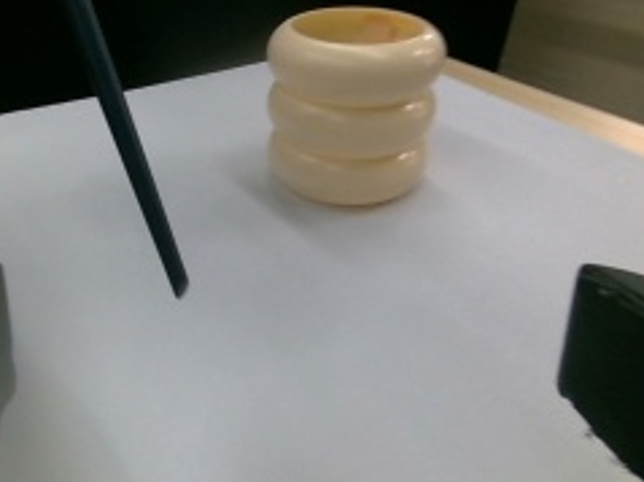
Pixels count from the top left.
Q1. Does the surface at column 273, row 111 appear closer to the camera than the dark pen at column 122, row 127 in this picture?
1) No
2) Yes
A1. 1

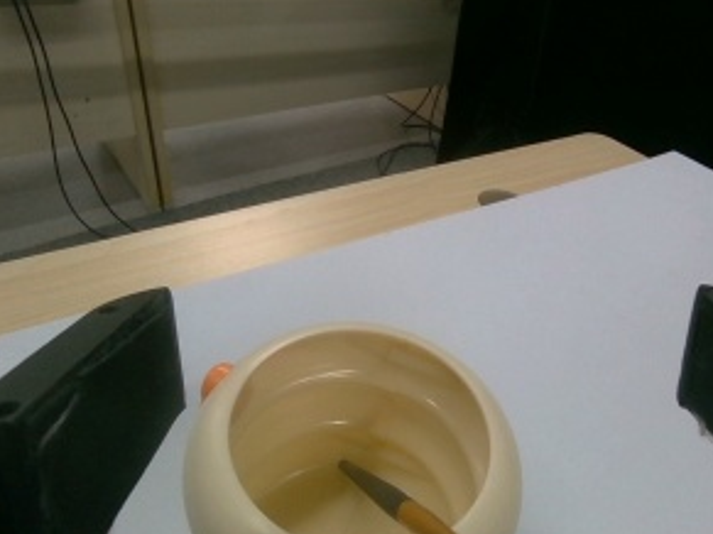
Q2. Does the surface at column 594, row 437 appear closer to the camera than the thin pencil-like stick at column 400, row 508 in this picture?
1) Yes
2) No
A2. 2

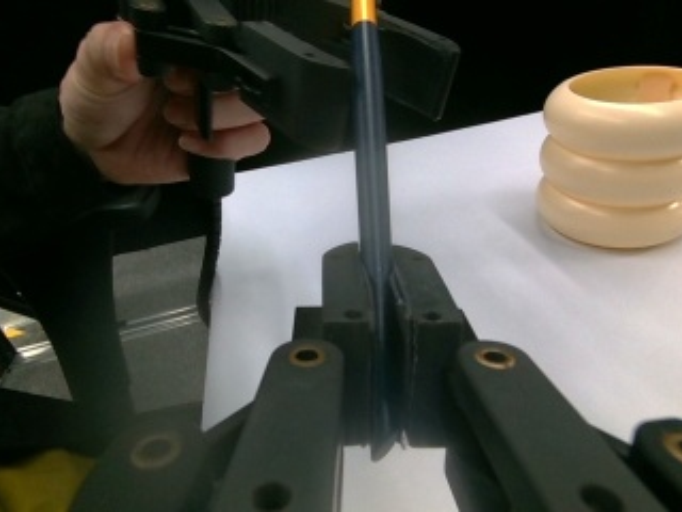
Q3. Does the surface at column 167, row 385 appear closer to the camera than the blue shaft at column 371, row 180 in this picture?
1) Yes
2) No
A3. 2

